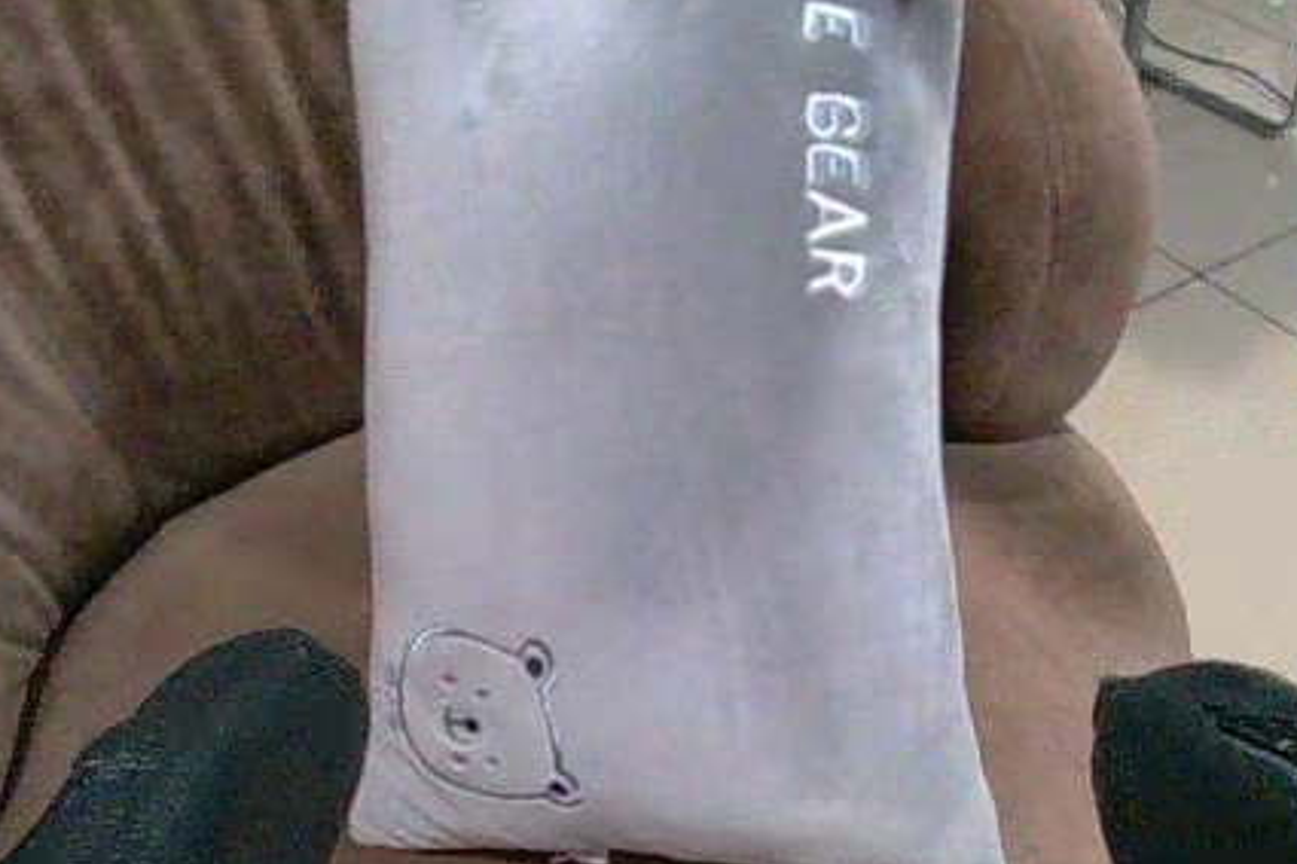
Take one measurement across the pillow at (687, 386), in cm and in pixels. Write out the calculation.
Physical span: about 22.7 cm
Edge pixels: (366, 394), (937, 381)
Span in pixels = sqrt((937 - 366)^2 + (394 - 381)^2) = 571 px
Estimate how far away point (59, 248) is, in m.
0.633
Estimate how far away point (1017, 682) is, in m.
0.646
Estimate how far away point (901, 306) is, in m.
0.454
